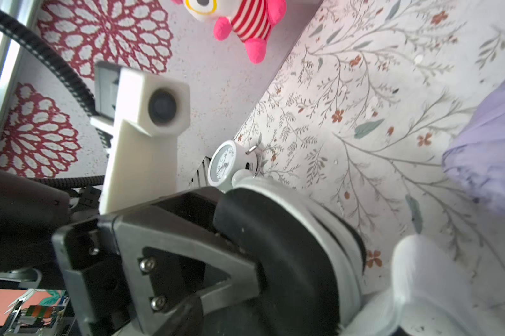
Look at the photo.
Input: L/R offset to the white alarm clock from the tips?
A) right 0.079 metres
B) left 0.079 metres
Output: B) left 0.079 metres
Input: After a 0.2 metres push forward along its pointing axis, is the end effector still shy of the white alarm clock?
A) Yes
B) No
Output: A) Yes
